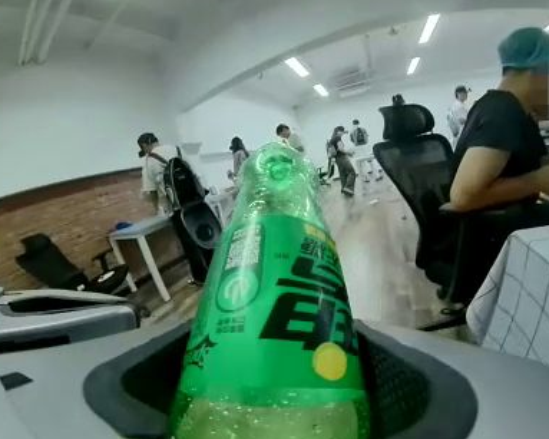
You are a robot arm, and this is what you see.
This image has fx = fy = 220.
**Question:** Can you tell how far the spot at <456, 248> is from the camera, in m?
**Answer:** 0.641m.

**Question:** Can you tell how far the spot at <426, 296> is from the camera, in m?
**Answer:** 1.117m.

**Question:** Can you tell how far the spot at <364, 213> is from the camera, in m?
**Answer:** 3.030m.

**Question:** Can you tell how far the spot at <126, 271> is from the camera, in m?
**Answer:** 1.624m.

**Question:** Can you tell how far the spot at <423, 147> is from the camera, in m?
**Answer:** 0.878m.

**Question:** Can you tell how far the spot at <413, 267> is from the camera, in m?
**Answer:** 1.438m.

